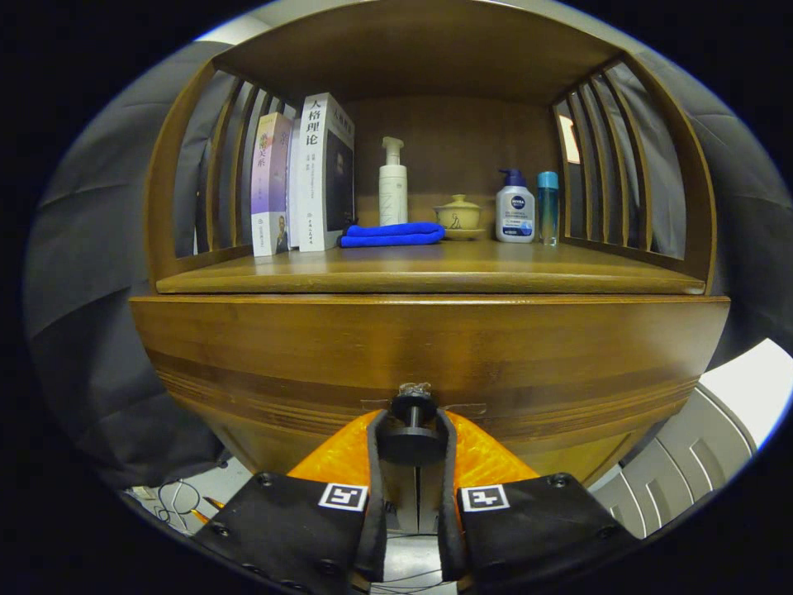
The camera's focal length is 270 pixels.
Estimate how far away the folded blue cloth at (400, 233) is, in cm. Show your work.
Physical span: about 13.0 cm
Opposite edges: (341, 236), (444, 232)
Apparent span = sqrt((444 - 341)^2 + (236 - 232)^2) = 103 px
Distance = focal length * physical span / apparent span = 270 * 13.0 / 103 = 34.1 cm
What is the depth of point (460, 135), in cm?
40.2
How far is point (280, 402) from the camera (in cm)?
17.1
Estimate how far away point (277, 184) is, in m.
0.278
